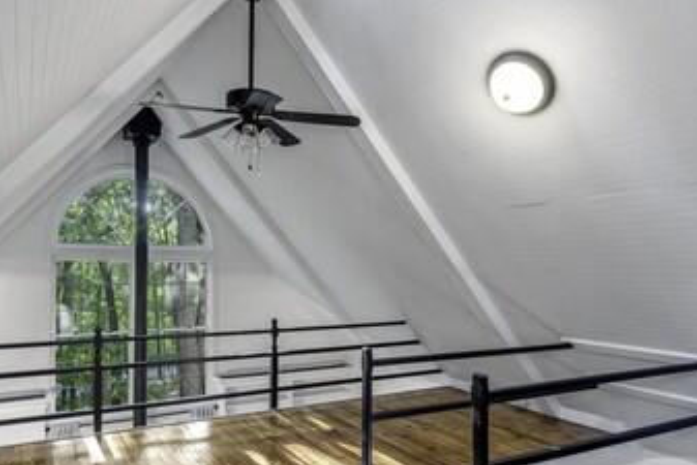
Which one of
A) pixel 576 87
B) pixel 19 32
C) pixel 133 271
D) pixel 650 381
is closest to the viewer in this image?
pixel 19 32

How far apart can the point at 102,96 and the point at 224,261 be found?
376cm

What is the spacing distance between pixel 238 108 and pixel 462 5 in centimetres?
116

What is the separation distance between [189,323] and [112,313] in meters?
0.95

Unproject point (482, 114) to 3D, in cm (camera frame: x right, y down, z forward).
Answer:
(63, -57, 268)

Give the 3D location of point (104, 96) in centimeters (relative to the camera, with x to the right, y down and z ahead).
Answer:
(-148, -81, 294)

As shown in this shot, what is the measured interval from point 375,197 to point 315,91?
852mm

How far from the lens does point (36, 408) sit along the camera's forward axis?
16.7 ft

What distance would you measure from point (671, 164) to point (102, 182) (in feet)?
18.2

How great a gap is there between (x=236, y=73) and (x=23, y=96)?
2.35 m

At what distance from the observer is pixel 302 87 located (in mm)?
3710

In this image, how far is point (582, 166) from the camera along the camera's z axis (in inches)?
99.9

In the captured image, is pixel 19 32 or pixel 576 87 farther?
pixel 576 87

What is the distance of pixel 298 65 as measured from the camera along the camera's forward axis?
356 cm

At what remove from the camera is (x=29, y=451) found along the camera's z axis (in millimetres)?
2918

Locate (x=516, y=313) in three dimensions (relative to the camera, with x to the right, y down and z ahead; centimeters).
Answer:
(110, 57, 370)

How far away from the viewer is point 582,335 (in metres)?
3.49

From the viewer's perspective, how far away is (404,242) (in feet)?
13.0

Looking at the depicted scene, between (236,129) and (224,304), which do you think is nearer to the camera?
(236,129)

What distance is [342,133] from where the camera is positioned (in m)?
3.51

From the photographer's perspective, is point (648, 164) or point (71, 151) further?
point (71, 151)

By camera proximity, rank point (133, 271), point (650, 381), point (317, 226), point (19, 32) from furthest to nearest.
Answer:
point (133, 271)
point (317, 226)
point (650, 381)
point (19, 32)

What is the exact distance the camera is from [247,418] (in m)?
3.80
